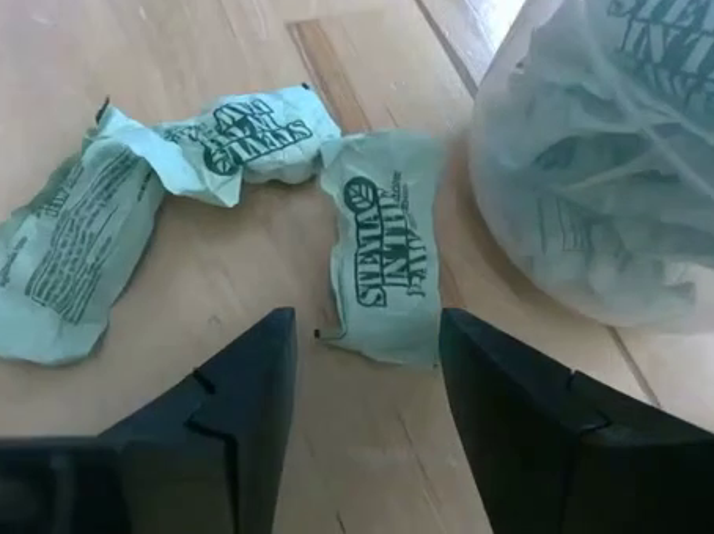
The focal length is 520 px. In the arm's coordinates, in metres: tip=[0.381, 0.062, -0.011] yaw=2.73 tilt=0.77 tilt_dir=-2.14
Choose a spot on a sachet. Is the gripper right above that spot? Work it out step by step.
Sachet: at (389, 244)
Where the gripper would land: (381, 335)
Gap right in the picture ≈ 0.002 m
Gap up in the picture ≈ 0.020 m
Picture right, in the arm's axes = (cos(yaw), sin(yaw)) = (cos(2.73), sin(2.73)) = (-0.916, 0.400)
Picture up, in the arm's axes = (-sin(yaw), cos(yaw)) = (-0.400, -0.916)
Move = gap right × picture right + gap up × picture up = 0.002 × (-0.916, 0.400) + 0.020 × (-0.400, -0.916) = (-0.010, -0.018) m
New position = tip + move = (0.381, 0.062) + (-0.010, -0.018) = (0.371, 0.044) m
Distance to move = √((-0.010)² + (-0.018)²) = 0.021 m
Lined up (within 0.02 m)? 0.021 ≥ 0.02, so no
